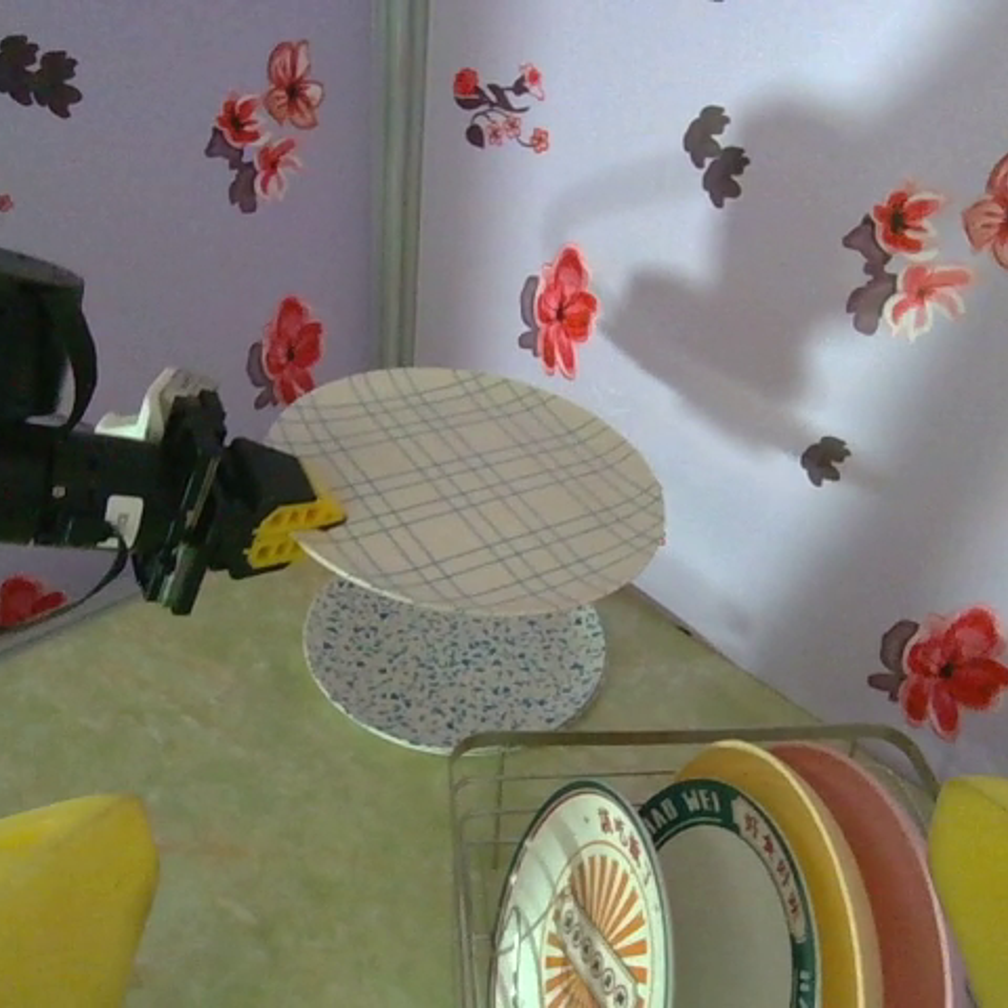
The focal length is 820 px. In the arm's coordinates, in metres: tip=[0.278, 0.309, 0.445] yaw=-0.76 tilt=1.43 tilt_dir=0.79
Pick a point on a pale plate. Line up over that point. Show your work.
Pale plate: at (584, 925)
Where the gripper would land: below the image
Error right in the image ~ 0.064 m
Error up in the image ~ 0.175 m
Image right, in the arm's axes = (cos(yaw), sin(yaw)) = (cos(-0.76), sin(-0.76)) = (0.725, -0.689)
Image up, in the arm's axes = (-sin(yaw), cos(yaw)) = (0.689, 0.725)
Move = error right * image right + error up * image up = 0.064 * (0.725, -0.689) + 0.175 * (0.689, 0.725) = (0.167, 0.083) m
New position = tip + move = (0.278, 0.309) + (0.167, 0.083) = (0.445, 0.392) m
Length of the move = sqrt(0.167**2 + 0.083**2) = 0.186 m
Lined up to begin with (within 0.02 m)? 0.186 >= 0.02, so no
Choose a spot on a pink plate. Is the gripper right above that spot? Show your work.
Pink plate: at (887, 841)
Where the gripper would land: below the image
Error right in the image ~ 0.184 m
Error up in the image ~ 0.162 m
Image right, in the arm's axes = (cos(yaw), sin(yaw)) = (cos(-0.76), sin(-0.76)) = (0.725, -0.689)
Image up, in the arm's axes = (-sin(yaw), cos(yaw)) = (0.689, 0.725)
Move = error right * image right + error up * image up = 0.184 * (0.725, -0.689) + 0.162 * (0.689, 0.725) = (0.245, -0.009) m
New position = tip + move = (0.278, 0.309) + (0.245, -0.009) = (0.523, 0.300) m
Length of the move = sqrt(0.245**2 + (-0.009)**2) = 0.245 m
Lined up (within 0.02 m)? 0.245 >= 0.02, so no
